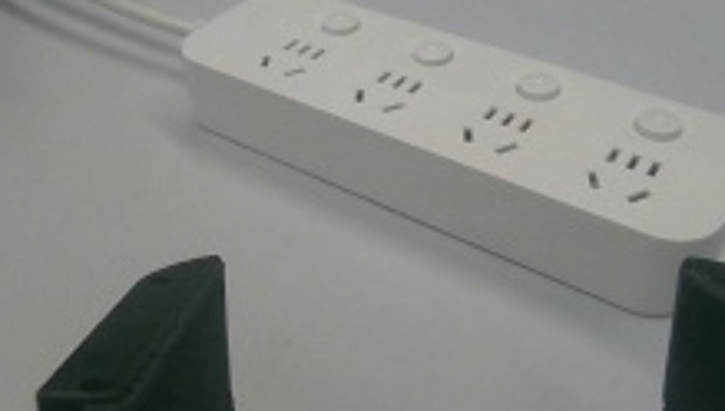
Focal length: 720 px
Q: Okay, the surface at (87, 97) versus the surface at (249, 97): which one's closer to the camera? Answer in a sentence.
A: The surface at (249, 97) is closer.
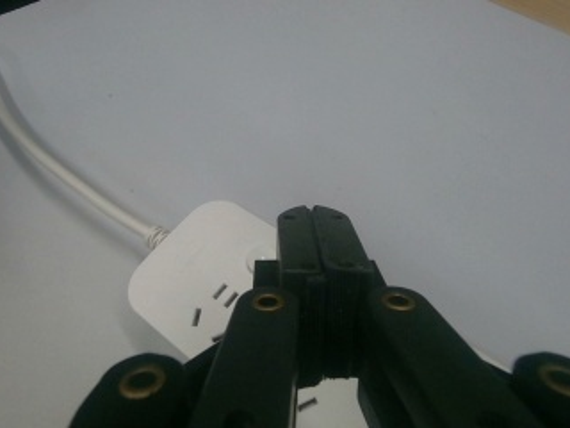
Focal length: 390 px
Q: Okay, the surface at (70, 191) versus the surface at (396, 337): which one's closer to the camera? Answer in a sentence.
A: The surface at (396, 337) is closer.
